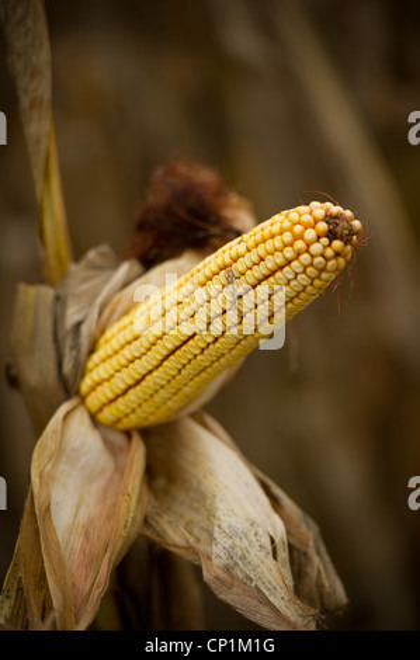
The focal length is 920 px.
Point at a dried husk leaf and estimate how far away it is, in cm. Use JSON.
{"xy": [84, 507], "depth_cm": 48.4}
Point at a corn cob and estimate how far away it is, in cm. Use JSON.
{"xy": [221, 309], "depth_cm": 45.5}
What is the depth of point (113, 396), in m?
0.516
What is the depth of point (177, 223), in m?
0.569
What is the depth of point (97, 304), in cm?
53.2
